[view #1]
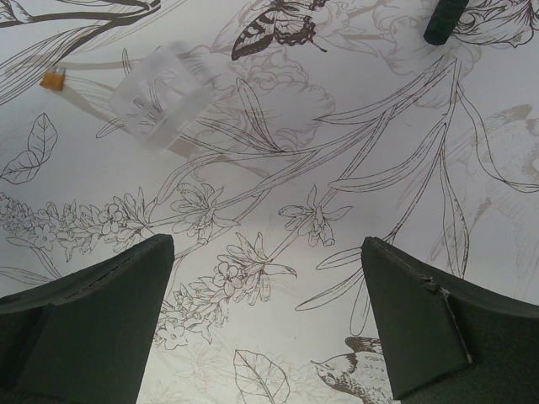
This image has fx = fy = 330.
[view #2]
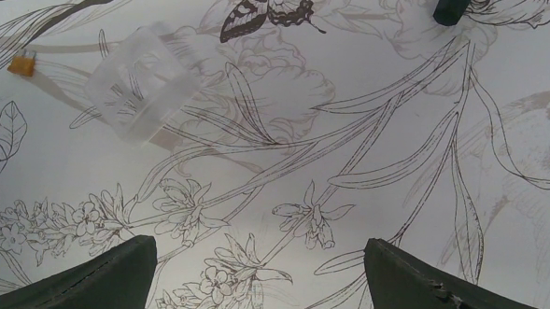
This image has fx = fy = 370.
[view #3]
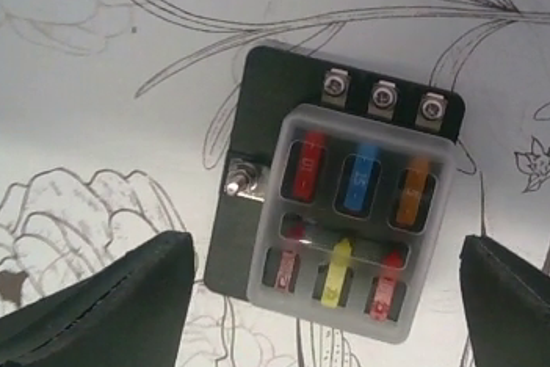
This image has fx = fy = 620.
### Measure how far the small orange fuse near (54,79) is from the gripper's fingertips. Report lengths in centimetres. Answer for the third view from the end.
24.0

